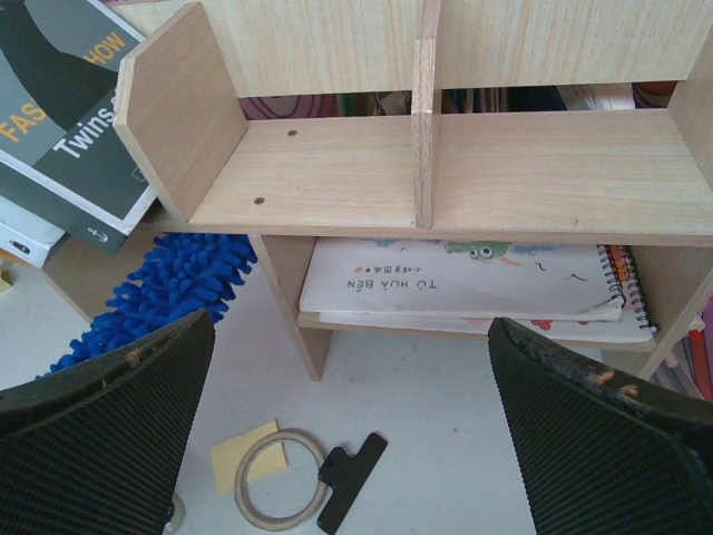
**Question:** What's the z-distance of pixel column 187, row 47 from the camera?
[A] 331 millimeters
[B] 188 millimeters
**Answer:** [A]

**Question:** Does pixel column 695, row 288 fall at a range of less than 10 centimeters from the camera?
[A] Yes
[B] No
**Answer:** [B]

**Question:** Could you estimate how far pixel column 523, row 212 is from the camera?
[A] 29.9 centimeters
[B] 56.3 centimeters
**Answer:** [A]

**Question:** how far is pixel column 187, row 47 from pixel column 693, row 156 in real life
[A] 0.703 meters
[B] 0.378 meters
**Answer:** [B]

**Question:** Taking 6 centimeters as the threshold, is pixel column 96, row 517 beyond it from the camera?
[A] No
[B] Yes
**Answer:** [B]

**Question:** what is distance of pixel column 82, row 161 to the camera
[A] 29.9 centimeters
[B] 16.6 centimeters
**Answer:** [A]

